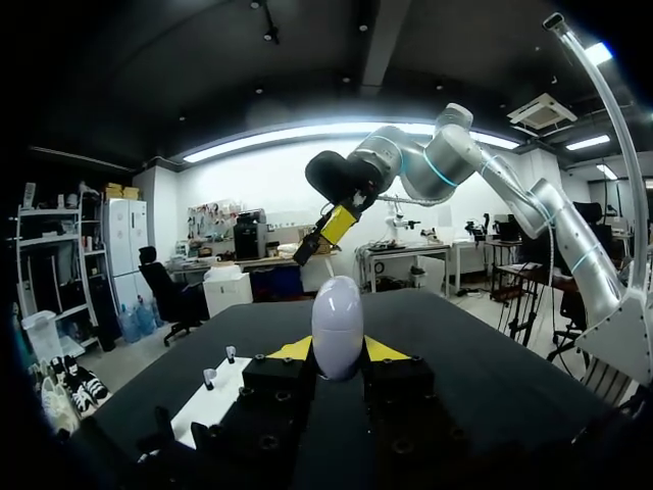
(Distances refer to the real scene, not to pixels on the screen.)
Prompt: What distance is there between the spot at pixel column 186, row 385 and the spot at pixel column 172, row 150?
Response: About 3.97 m.

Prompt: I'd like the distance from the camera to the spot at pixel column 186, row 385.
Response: About 0.23 m.

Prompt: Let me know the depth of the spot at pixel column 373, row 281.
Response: About 2.39 m.

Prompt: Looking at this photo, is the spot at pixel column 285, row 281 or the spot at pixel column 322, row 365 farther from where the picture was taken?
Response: The spot at pixel column 285, row 281.

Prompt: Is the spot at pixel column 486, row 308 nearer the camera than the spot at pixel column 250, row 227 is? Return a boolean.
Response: True

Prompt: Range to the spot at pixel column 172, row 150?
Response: About 2.47 m.

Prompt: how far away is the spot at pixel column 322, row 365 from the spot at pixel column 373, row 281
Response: About 2.34 m.

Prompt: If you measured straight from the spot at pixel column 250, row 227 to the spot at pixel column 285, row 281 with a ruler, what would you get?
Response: About 0.85 m.

